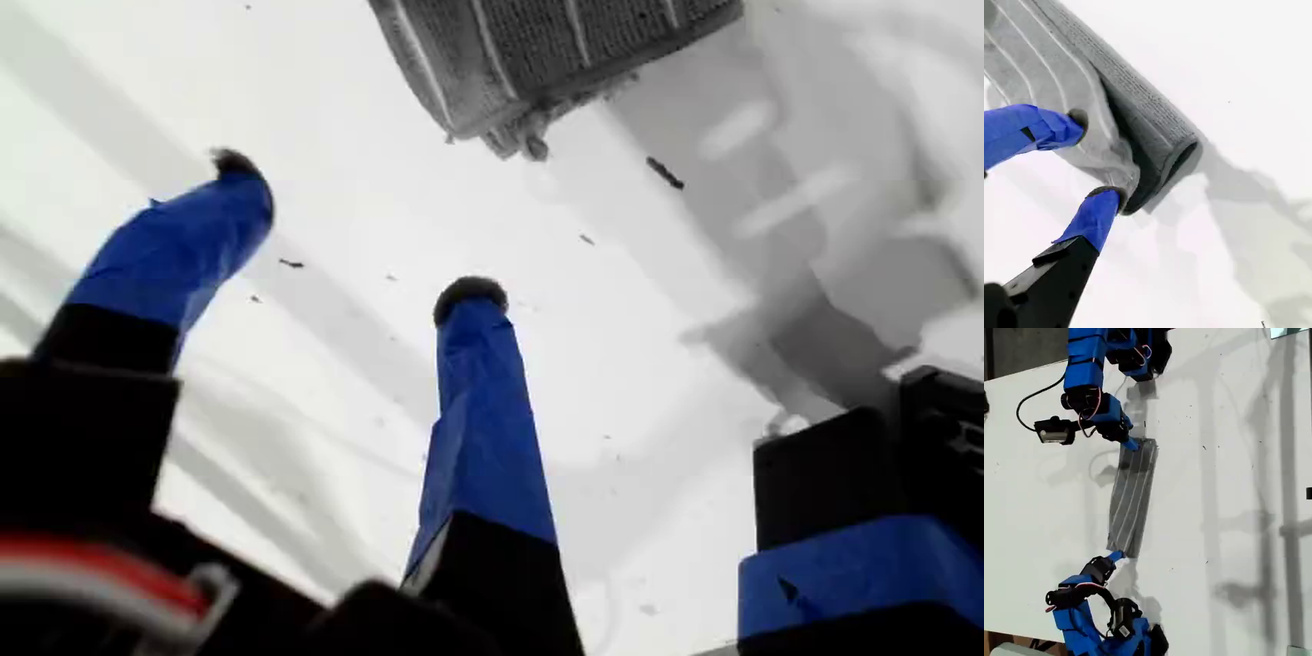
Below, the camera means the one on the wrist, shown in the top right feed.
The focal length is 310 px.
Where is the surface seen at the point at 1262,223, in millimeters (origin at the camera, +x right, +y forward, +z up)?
(73, 200, -38)

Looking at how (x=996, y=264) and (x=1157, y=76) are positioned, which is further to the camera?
(x=996, y=264)

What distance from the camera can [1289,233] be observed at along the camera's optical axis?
193mm

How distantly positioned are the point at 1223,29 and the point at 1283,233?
0.431ft

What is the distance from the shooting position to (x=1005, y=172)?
322mm

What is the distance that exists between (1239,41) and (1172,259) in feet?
0.520

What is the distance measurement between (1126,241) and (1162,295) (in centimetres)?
5.0

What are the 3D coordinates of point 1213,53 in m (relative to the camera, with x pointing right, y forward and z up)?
(0.042, 0.197, 0.070)

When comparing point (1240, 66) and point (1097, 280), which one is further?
point (1097, 280)

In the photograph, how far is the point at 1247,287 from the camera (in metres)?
0.211

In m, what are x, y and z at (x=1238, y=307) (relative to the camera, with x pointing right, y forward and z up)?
(0.062, 0.216, -0.099)

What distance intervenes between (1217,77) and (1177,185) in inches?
3.12

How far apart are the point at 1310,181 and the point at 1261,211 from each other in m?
0.034

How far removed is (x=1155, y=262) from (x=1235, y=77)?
0.487 feet

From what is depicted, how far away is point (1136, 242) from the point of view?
9.79 inches

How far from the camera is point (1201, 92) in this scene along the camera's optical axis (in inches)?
8.09

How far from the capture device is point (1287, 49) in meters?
0.178

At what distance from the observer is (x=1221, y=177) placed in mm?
210

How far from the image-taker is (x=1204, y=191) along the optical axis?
217 mm

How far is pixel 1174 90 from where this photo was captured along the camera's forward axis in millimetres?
212
